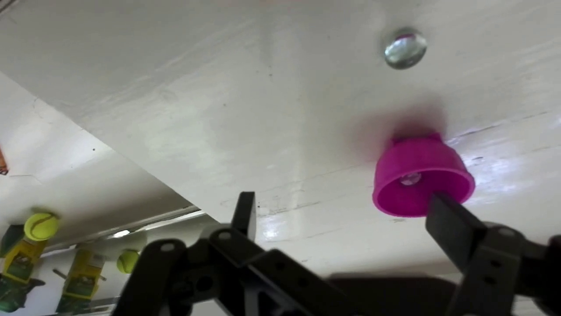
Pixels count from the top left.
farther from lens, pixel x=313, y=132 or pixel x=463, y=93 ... pixel x=313, y=132
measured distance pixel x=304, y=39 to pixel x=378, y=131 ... 8.0 centimeters
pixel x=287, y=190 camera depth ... 25.8 centimeters
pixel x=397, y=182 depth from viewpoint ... 23.2 centimeters
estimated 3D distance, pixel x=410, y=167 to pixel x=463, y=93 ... 4.8 centimeters
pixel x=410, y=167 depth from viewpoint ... 18.0 centimeters
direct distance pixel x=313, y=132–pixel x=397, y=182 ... 7.8 centimeters
